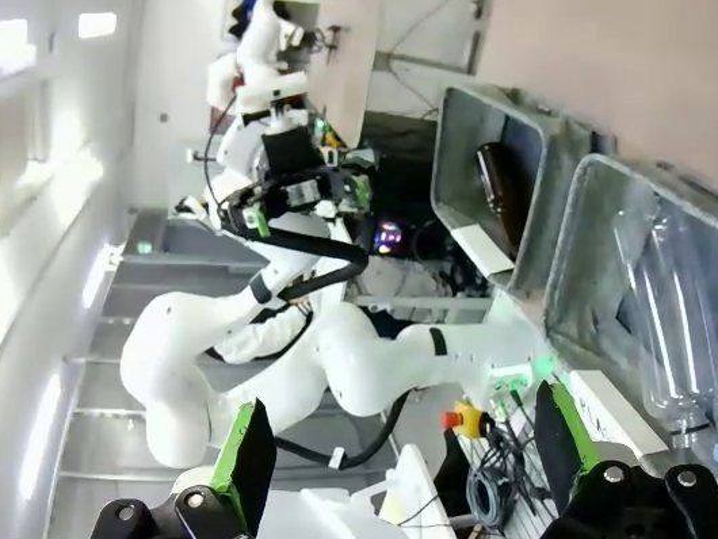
How far does the spot at column 152, row 252 sit from the spot at column 711, row 457, in meters? A rough figure will do. Best guess: 5.4 m.
What distance separates the spot at column 348, row 179 from the camera, in meters? A rough figure will do. It's about 0.5 m away.
I'd like the distance from the camera to the spot at column 91, row 56. (in meters) A rough figure will do. 3.4 m or so.
The spot at column 690, row 438 or the spot at column 152, row 252: which one is nearer the camera? Should be the spot at column 690, row 438.
Say the depth of the spot at column 711, row 457. (in meters) A rough figure will do. It's 0.3 m away.
Find the distance between the spot at column 132, row 42 and the camera. (in meters) A rough figure will do. I'd say 4.4 m.
What is the depth value of the spot at column 129, row 23, in meters? A rough figure will do. Depth: 4.2 m.
How distant is the spot at column 690, row 438 from the spot at column 348, row 179, in meters? A rough figure will do. roughly 0.4 m
